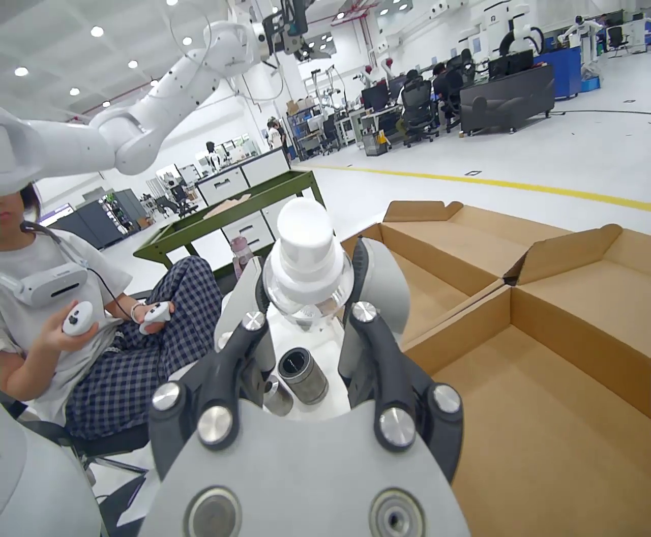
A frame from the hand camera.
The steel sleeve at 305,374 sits 32.0 cm from the camera.
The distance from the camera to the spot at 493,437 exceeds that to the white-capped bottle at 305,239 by 15.4 cm.
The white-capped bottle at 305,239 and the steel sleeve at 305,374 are 28.7 cm apart.
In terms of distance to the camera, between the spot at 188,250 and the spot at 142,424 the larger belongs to the spot at 188,250.
